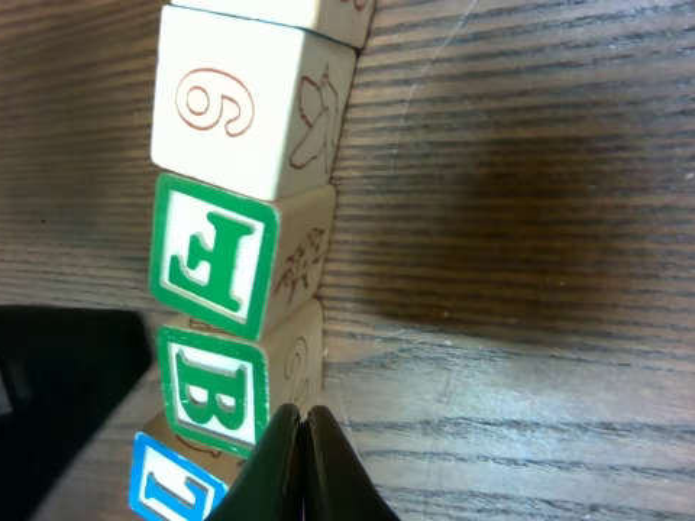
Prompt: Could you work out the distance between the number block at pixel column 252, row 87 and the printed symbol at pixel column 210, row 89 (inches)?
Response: 0.4

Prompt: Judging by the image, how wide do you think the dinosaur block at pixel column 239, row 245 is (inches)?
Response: 1.6

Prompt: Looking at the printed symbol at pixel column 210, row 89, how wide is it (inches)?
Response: 0.4

